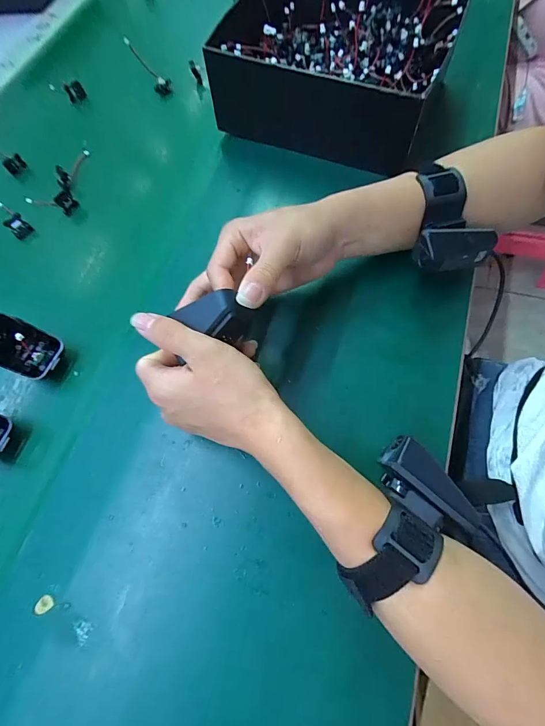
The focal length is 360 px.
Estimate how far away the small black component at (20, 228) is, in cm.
41.5
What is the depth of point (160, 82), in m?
0.49
